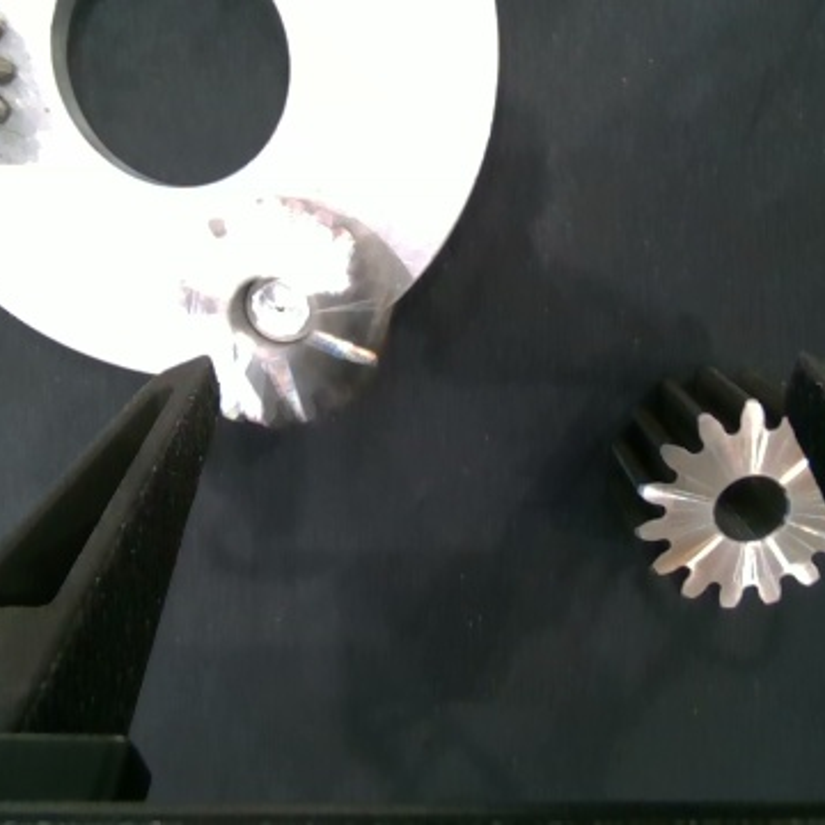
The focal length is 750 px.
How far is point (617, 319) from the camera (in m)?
0.18
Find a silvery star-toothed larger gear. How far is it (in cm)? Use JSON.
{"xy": [752, 454], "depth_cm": 15.7}
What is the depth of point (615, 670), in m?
0.21
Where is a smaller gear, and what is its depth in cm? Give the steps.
Pixel: (748, 528)
Opposite edges: (673, 384), (768, 602)
Size in pixels = sqrt((768 - 673)^2 + (602 - 384)^2) = 238 px
Actual size ≈ 5.4 cm
Distance = focal length * actual size / size in pixels = 750 * 5.4 / 238 = 17.0 cm
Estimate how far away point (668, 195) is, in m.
0.17
